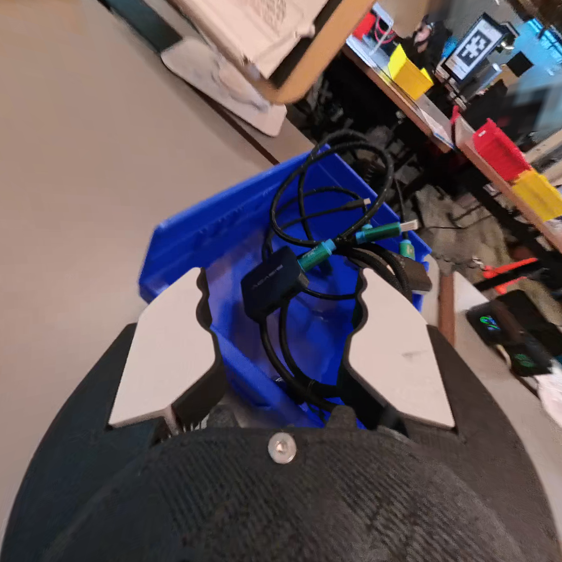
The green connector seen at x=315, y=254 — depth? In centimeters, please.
The camera is 19.5 centimeters from the green connector seen at x=315, y=254.

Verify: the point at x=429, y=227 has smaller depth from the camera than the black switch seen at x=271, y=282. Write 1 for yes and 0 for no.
0

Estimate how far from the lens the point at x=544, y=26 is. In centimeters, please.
Approximately 425.3 centimeters.

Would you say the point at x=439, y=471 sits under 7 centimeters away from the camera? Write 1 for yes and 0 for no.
1

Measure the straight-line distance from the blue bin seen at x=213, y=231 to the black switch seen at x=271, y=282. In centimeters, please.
Straight line: 7.2 centimeters.

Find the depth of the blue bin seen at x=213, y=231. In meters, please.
It's 0.219 meters away.

